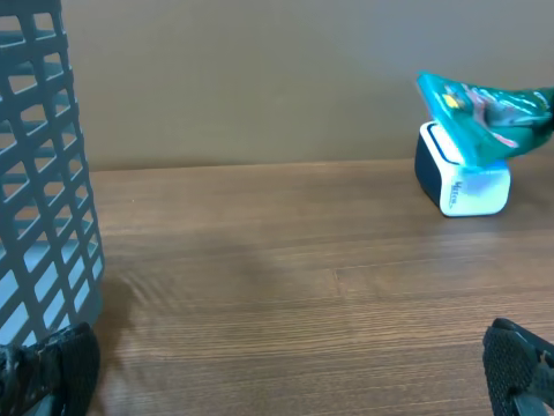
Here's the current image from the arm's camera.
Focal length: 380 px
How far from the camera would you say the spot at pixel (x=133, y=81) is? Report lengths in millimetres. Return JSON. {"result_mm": 567}
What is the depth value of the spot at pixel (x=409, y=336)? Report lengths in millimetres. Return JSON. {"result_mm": 305}
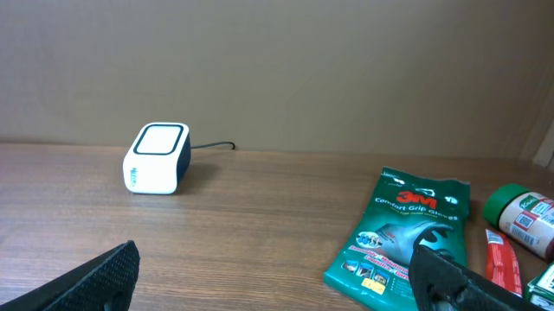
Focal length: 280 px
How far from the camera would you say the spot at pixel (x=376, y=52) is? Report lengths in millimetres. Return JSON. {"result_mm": 547}
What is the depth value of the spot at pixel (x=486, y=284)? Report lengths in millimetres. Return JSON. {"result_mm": 66}
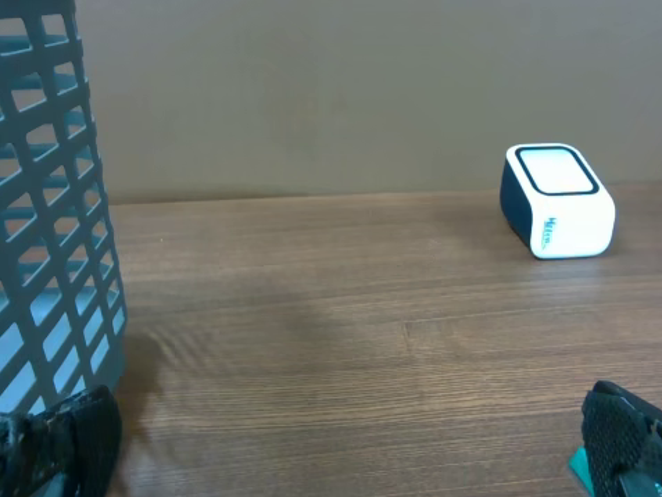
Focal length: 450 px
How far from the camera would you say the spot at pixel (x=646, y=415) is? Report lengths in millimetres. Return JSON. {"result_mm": 73}
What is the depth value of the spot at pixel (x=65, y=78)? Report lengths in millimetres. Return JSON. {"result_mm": 256}
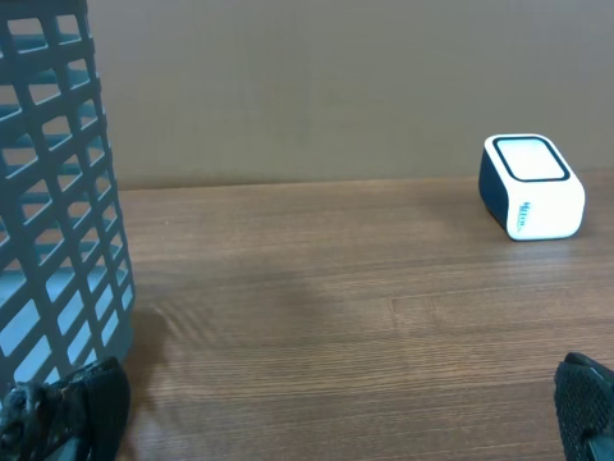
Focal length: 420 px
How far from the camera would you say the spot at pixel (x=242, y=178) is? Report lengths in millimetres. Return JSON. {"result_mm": 638}
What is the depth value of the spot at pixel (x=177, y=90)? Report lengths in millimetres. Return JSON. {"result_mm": 576}
